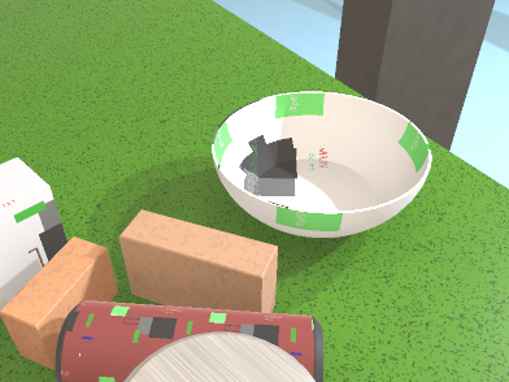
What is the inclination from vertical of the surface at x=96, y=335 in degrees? 73°.
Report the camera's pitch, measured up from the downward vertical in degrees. 51°.
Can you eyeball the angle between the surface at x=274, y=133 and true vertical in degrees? 36°.
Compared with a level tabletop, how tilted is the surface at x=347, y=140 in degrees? 50°.
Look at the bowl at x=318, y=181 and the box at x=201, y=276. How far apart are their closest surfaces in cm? 3.4 centimetres.
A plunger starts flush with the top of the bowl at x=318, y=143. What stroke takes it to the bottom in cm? 4.8 centimetres.
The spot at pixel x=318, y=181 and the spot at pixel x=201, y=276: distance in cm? 16.4 centimetres.
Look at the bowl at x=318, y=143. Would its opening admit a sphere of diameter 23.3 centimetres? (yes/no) No.
